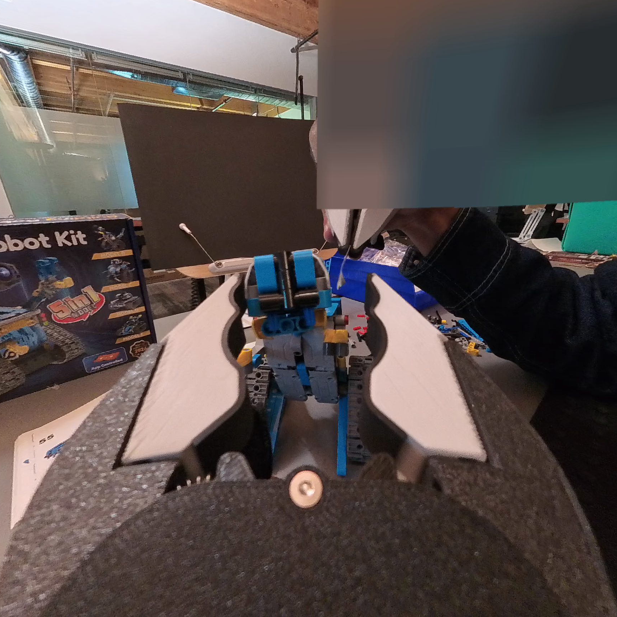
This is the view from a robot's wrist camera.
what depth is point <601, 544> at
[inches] 7.0
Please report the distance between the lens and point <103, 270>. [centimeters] 39.9
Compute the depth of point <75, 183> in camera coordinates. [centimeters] 300.5
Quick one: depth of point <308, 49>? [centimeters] 399.1
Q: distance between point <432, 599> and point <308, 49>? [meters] 5.426
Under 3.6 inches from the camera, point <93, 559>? Yes.
